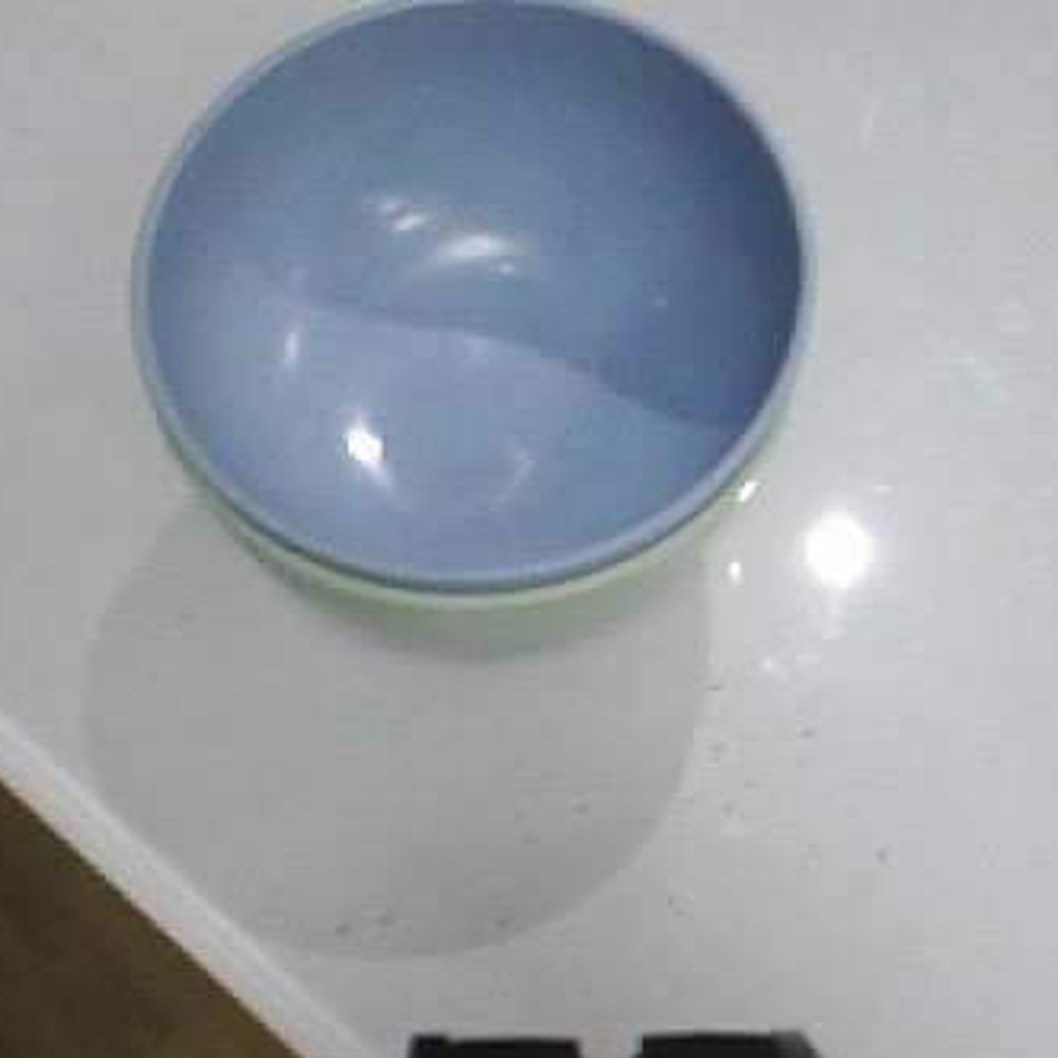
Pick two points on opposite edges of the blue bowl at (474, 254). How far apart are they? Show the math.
Physical size ≈ 13.3 cm
Edges: (135, 298), (803, 298)
Apparent size = 803 − 135 = 668 px
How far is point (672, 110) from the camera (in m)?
0.34
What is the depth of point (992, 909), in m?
0.34
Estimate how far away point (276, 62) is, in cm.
32.7
